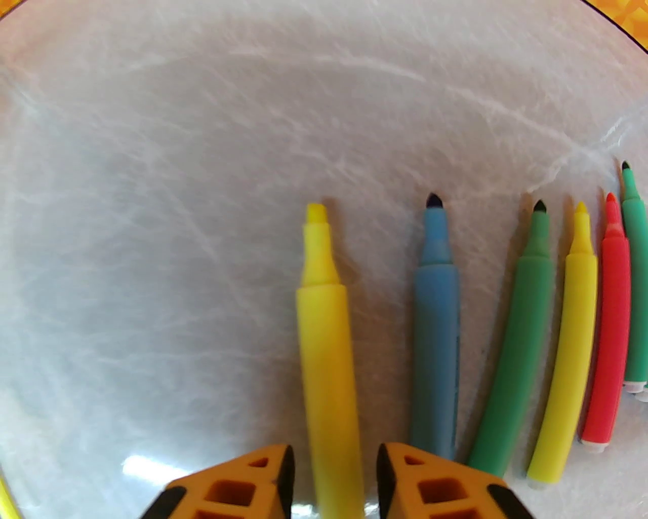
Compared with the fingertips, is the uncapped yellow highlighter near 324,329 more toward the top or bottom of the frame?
Top.
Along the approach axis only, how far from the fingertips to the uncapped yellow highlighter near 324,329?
2.2 centimetres.
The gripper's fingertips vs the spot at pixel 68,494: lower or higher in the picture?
Higher.
